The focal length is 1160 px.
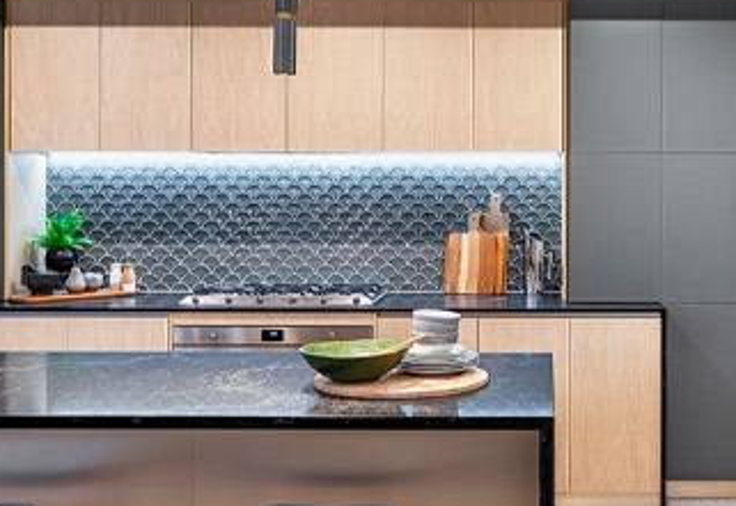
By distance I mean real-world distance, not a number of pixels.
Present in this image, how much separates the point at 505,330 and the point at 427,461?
2.16 meters

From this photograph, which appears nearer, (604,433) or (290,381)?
(290,381)

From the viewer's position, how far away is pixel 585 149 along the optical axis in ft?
16.9

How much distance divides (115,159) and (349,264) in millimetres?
1232

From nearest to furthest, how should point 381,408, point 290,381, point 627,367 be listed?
point 381,408 < point 290,381 < point 627,367

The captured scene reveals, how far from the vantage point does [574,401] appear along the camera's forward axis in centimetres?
498

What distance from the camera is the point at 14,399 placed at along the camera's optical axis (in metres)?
2.85

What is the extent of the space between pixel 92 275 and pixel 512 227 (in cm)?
201

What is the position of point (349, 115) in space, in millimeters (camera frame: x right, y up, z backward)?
(-74, 617, -5331)

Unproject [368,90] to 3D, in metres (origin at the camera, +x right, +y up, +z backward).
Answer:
(0.01, 0.73, -5.32)

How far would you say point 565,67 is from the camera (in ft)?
17.1

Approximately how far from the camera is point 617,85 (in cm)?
513

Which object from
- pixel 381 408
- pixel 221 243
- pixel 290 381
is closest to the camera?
pixel 381 408

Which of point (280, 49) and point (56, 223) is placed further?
point (56, 223)

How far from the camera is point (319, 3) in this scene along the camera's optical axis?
211 inches

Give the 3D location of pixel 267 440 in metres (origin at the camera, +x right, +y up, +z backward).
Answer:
(-0.25, -0.47, -2.96)

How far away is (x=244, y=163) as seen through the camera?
5819 mm

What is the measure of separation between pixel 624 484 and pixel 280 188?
219 centimetres

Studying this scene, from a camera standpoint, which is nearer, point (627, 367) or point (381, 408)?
point (381, 408)

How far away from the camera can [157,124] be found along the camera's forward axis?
5.45 metres

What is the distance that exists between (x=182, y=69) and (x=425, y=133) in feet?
3.69

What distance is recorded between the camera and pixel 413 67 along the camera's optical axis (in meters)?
5.30

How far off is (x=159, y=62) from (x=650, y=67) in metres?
2.20
